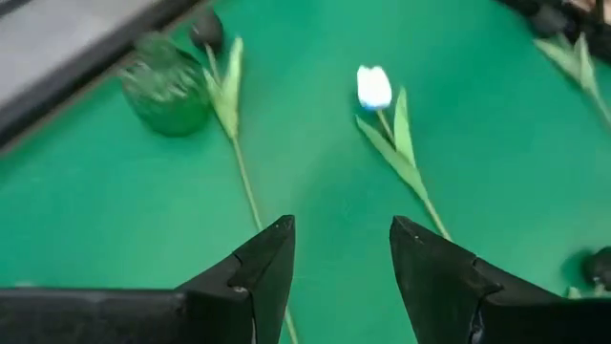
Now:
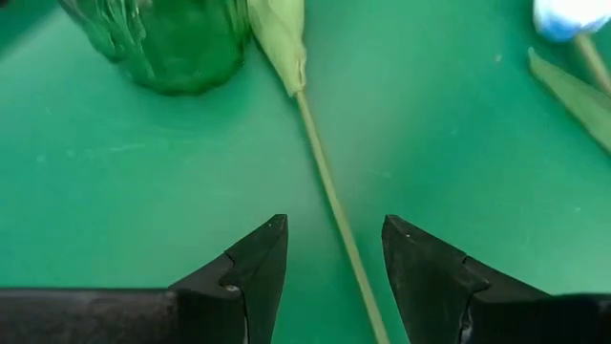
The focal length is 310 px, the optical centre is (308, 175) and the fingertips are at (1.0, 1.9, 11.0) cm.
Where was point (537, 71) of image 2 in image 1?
[361, 127]
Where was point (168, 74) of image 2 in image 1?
[169, 126]
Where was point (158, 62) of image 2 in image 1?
[165, 121]
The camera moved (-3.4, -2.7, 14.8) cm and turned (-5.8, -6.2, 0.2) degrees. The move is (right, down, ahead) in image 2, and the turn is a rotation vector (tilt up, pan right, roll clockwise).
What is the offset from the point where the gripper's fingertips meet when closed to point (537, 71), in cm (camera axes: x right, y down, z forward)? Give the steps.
Same point in image 1: (361, 127)
Lens distortion: small
Corrected for the turn = (361, 127) rotated by (5.8, 6.2, -0.2) degrees = (398, 92)
Disparity in x = 398 - 537 = -139 px
Pixels from centre = 398 - 308 = 90 px
Depth = (focal length · move right - pixels from centre · move ahead) / disparity = (310 · (-3.4) - 90 · 14.8) / (-139) = (-1054 - 1332) / (-139) = -2386 / (-139) = 17.2 cm
Right of the camera ≈ 12.9 cm
Down from the camera ≈ -5.8 cm
Offset = (right, down, depth) - fingertips = (12.9, -5.8, 17.2) - (1.0, 1.9, 11.0) = (11.9, -7.7, 6.2) cm
Between the fingers? no
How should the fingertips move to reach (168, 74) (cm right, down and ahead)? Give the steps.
Same point in image 1: (169, 126)
Lens distortion: small
Corrected for the turn = (169, 126) rotated by (5.8, 6.2, -0.2) degrees = (205, 96)
Disparity in x = 205 - 168 = 37 px
Pixels from centre = 205 - 308 = -103 px
Depth = (focal length · move right - pixels from centre · move ahead) / disparity = (310 · (-3.4) - (-103) · 14.8) / 37 = (-1054 - (-1524.4)) / 37 = 470.4 / 37 = 12.7 cm
Right of the camera = (x - centre x) · depth / focal length = (168 - 308) · 12.7 / 310 = -5.7 cm
Down from the camera = (y - centre y) · depth / focal length = (74 - 175) · 12.7 / 310 = -4.1 cm
Offset = (right, down, depth) - fingertips = (-5.7, -4.1, 12.7) - (1.0, 1.9, 11.0) = (-6.7, -6.0, 1.7) cm
Between the fingers? no
